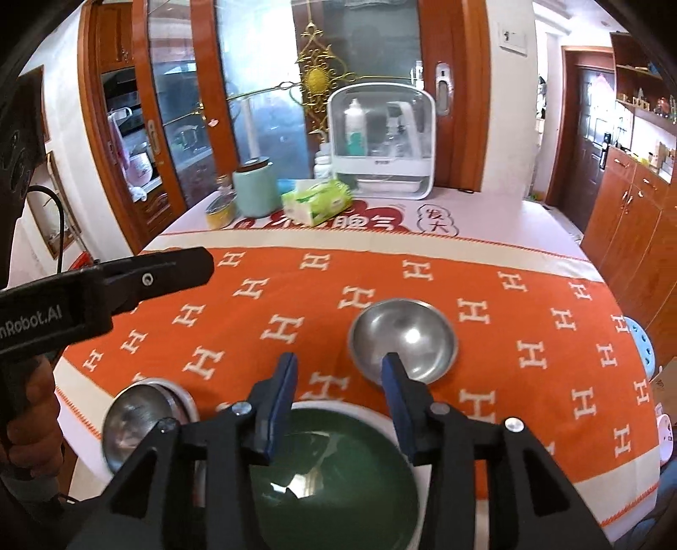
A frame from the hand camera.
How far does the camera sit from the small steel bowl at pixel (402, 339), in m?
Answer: Maybe 0.27 m.
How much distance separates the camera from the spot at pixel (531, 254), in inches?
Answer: 17 in from the camera.
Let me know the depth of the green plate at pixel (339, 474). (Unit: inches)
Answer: Roughly 7 in from the viewpoint.
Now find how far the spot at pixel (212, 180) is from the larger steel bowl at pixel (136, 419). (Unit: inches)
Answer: Close to 37 in.
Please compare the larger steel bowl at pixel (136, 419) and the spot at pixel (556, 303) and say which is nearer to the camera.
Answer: The larger steel bowl at pixel (136, 419) is in front.
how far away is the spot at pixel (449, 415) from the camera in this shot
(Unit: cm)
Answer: Depth: 7 cm.
